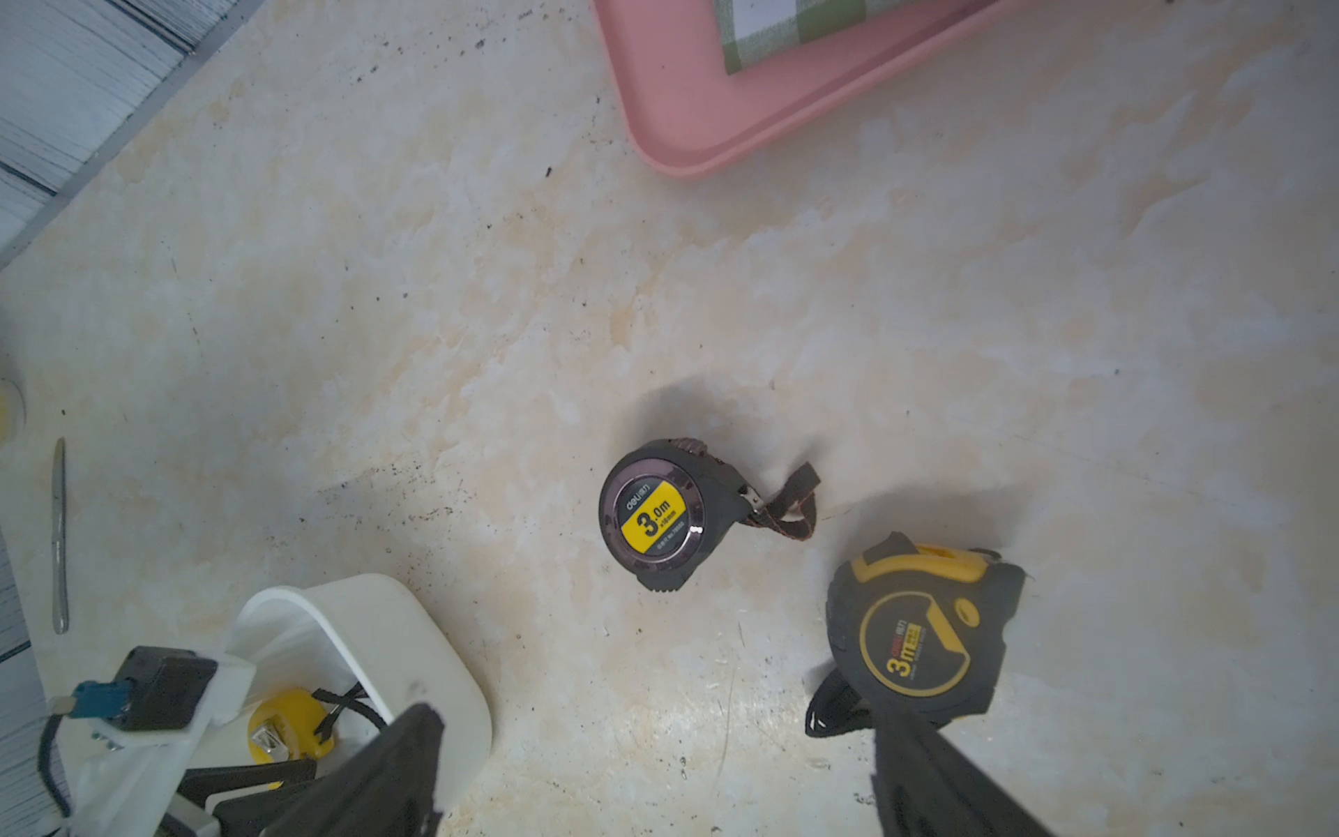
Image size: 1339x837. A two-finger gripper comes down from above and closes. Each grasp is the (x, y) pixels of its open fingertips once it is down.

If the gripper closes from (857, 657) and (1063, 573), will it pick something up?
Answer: No

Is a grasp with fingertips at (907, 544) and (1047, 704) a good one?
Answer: No

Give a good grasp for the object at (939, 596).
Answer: [[807, 573], [1017, 639]]

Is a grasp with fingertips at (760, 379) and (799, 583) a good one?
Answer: No

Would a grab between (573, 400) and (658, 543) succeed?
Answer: No

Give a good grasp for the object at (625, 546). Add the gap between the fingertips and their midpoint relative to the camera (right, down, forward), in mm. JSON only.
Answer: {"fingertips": [[635, 428], [725, 578]], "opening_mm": 81, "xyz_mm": [10, 26, 230]}

